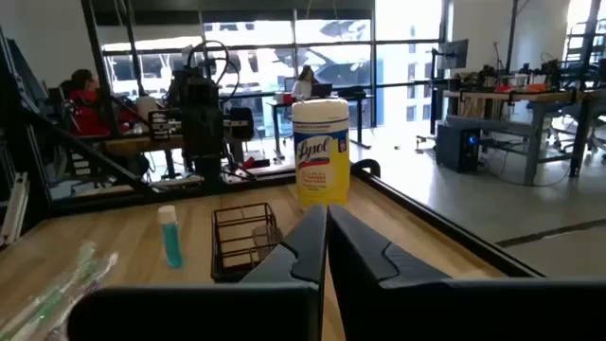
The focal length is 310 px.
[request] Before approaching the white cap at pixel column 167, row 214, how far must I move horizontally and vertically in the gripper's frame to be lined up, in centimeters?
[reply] You'd move 20.4 cm left and 16.2 cm down.
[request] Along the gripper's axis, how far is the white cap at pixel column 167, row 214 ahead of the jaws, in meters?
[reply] 0.293 m.
